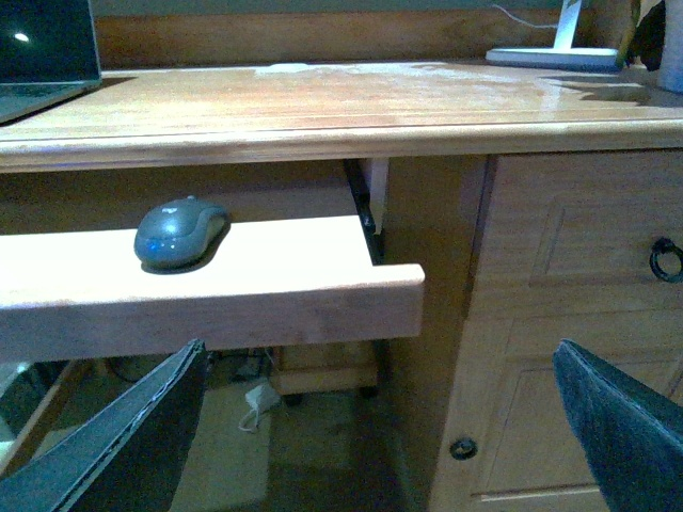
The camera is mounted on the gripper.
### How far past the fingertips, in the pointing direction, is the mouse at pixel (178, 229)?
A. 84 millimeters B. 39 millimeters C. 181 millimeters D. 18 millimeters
C. 181 millimeters

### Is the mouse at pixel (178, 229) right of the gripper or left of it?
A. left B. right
A. left

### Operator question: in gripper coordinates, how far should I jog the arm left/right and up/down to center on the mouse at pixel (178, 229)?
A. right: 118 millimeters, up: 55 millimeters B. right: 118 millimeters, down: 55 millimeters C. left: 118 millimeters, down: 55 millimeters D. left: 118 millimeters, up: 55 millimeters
C. left: 118 millimeters, down: 55 millimeters

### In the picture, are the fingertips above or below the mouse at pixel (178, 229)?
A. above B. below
B. below

